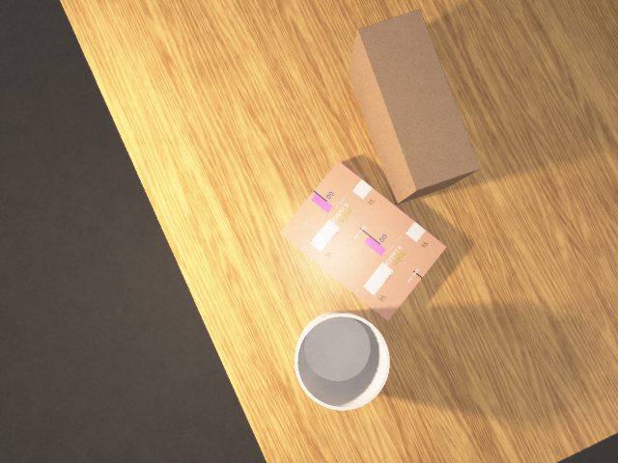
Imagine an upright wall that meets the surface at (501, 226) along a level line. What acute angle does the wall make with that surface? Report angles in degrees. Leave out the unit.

90

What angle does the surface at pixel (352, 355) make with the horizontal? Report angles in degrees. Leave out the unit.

0

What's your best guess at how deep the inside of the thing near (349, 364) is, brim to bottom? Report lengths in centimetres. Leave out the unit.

10

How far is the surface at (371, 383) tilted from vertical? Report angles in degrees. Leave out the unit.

3

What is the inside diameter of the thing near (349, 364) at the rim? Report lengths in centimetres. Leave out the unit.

11

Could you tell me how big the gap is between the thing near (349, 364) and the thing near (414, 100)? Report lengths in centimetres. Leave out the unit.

17

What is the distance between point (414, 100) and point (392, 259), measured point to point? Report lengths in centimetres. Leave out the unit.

22

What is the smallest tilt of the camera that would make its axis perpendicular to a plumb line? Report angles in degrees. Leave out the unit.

86

